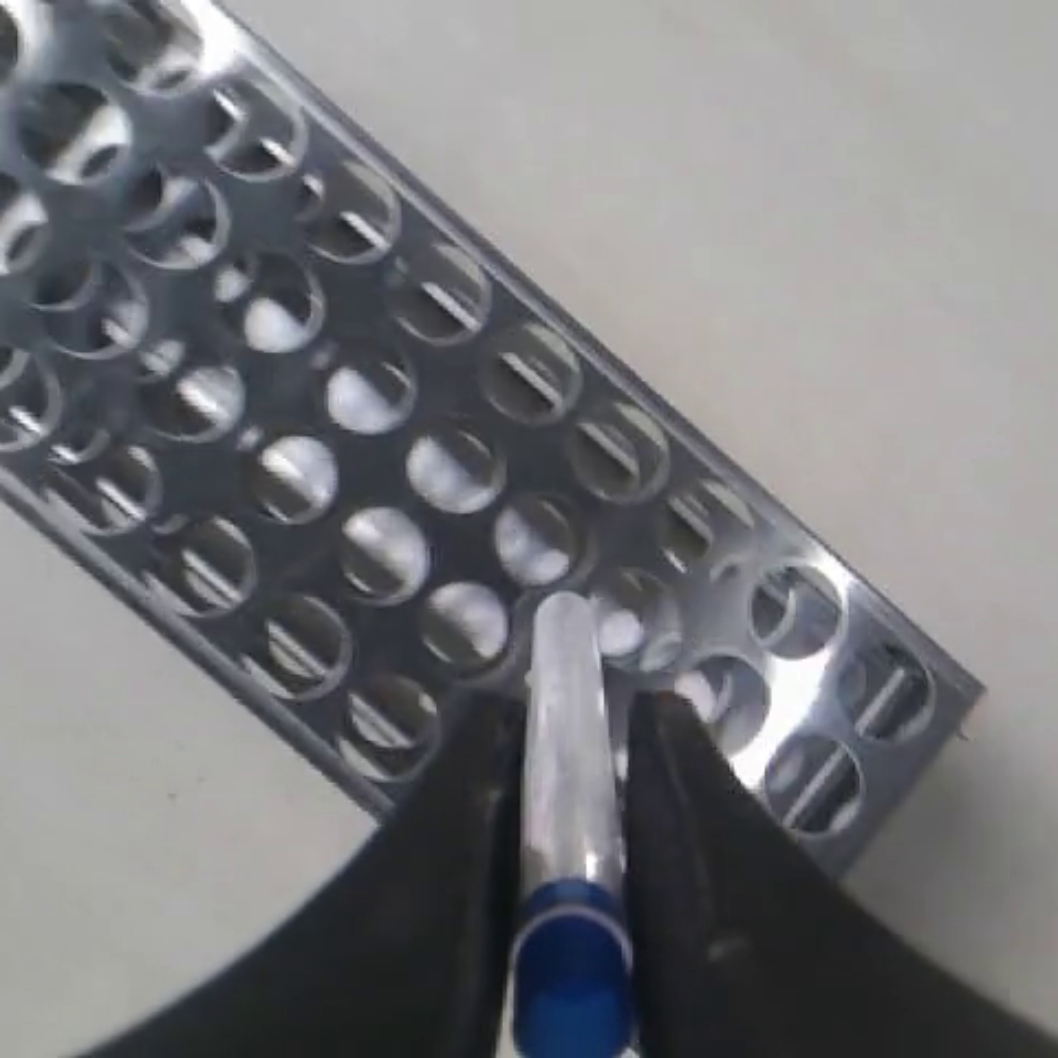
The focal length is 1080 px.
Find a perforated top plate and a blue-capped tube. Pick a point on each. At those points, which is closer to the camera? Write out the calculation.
Perforated top plate: at (181, 314), depth ≈ 23.5 cm
Blue-capped tube: at (574, 1012), depth ≈ 8.5 cm
Comparison: 8.5 < 23.5
Closer to the camera: blue-capped tube
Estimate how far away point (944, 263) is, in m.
0.35
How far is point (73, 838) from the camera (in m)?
0.30
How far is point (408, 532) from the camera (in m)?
0.24
